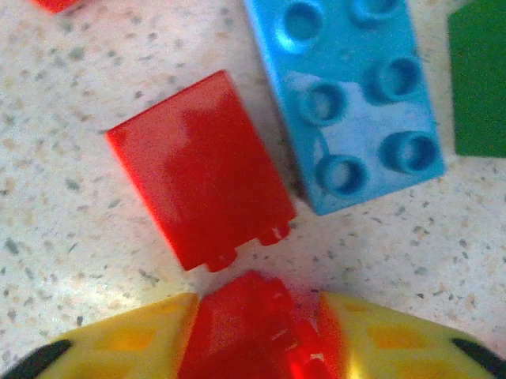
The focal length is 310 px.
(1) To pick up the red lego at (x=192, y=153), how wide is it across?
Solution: about 31 mm
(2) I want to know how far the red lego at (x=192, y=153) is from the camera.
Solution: about 71 mm
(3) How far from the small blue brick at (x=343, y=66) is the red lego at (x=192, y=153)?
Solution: about 38 mm
